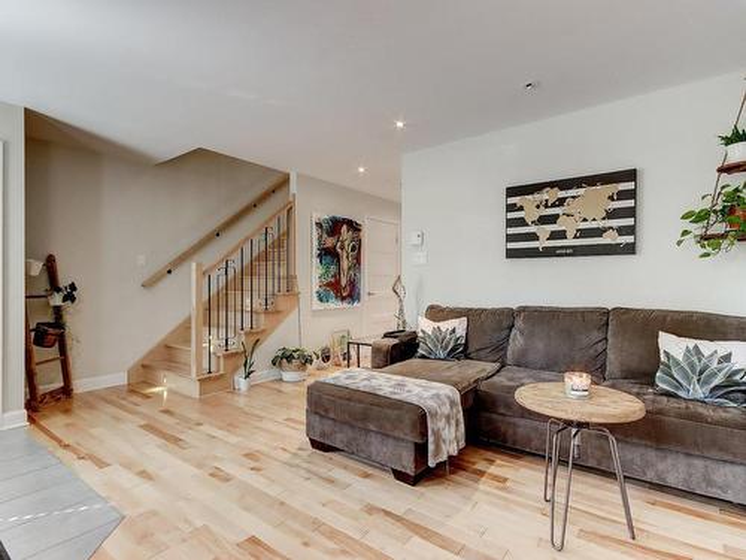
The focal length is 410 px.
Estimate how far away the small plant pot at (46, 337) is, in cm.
359.6
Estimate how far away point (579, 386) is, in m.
1.908
